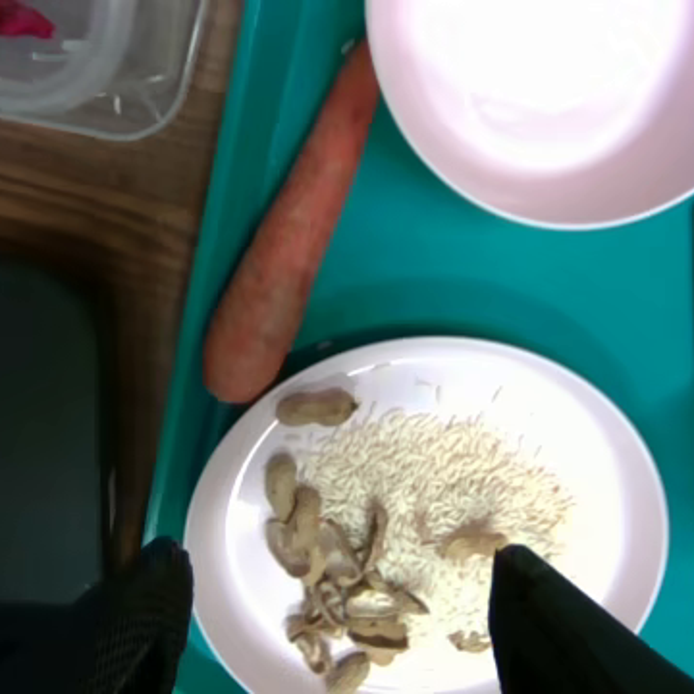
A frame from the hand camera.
[INFO] shift to point the fingers at the pale-pink round bowl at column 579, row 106: Right: 8 cm / up: 5 cm
[INFO] the round white plate at column 450, row 376 left/right of gripper: Right
[INFO] the pale-pink round bowl observed depth: 20 cm
